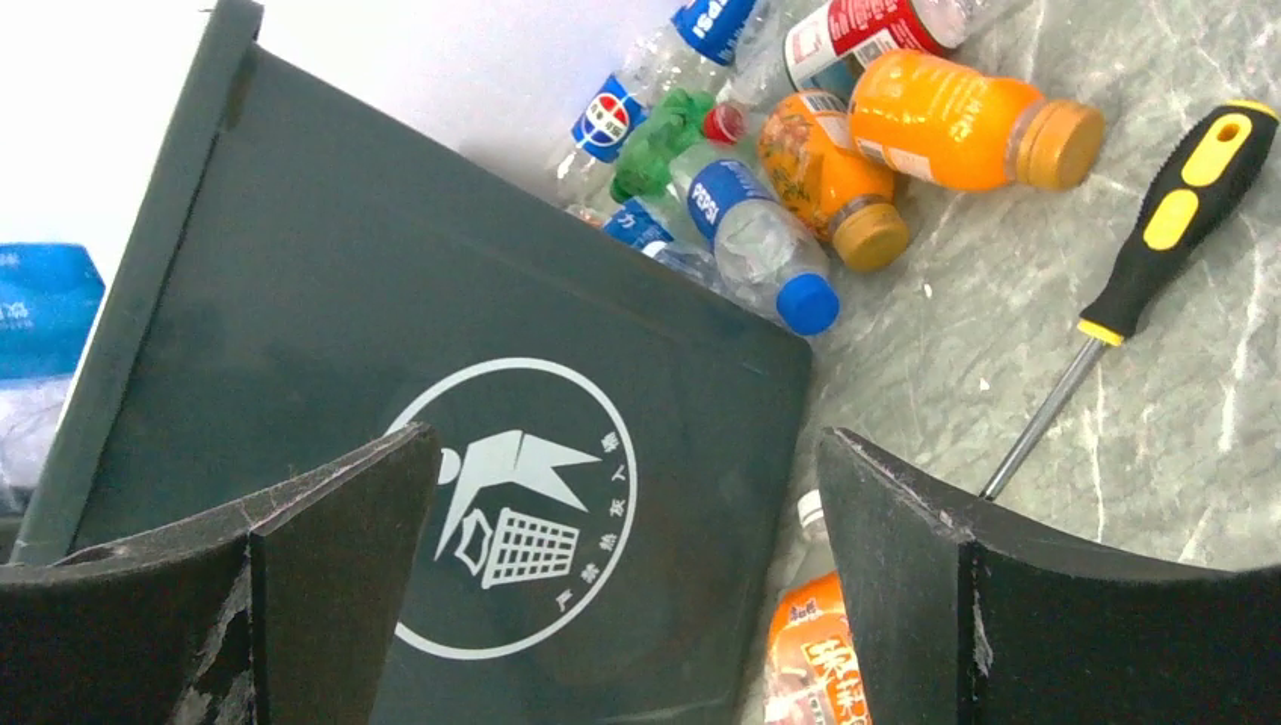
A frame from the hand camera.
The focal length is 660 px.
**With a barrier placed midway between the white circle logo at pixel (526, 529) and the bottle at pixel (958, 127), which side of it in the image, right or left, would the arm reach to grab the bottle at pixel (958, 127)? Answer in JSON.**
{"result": "right"}

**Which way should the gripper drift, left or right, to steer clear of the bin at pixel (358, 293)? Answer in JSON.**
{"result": "right"}

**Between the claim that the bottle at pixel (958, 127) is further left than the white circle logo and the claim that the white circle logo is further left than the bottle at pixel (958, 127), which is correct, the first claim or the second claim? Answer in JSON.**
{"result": "the second claim"}

